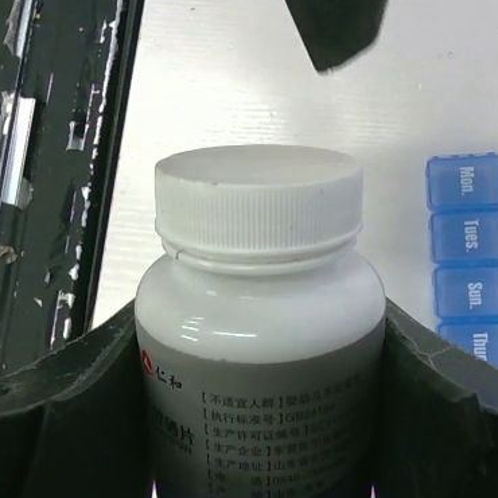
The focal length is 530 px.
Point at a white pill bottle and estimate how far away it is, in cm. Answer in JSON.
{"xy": [260, 312], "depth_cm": 8.4}
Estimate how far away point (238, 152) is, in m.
0.104
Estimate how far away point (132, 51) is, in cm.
33.1
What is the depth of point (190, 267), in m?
0.087
